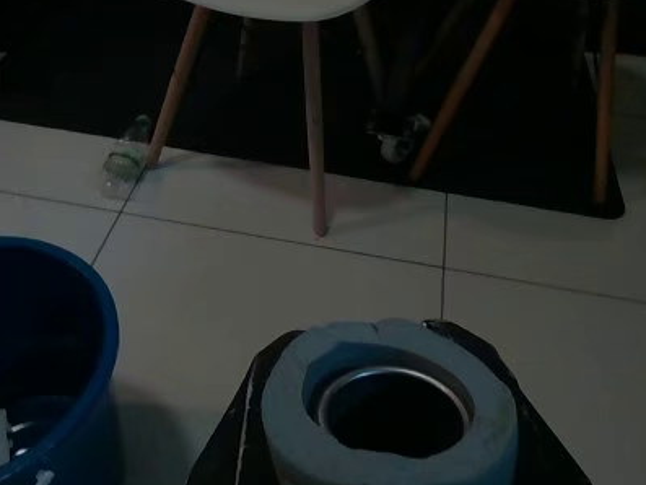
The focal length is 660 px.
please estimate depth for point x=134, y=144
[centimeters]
Point x=134, y=144 sits about 123.7 cm away.
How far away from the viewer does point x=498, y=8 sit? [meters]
1.123 m from the camera.
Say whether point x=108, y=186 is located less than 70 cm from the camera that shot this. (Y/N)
N
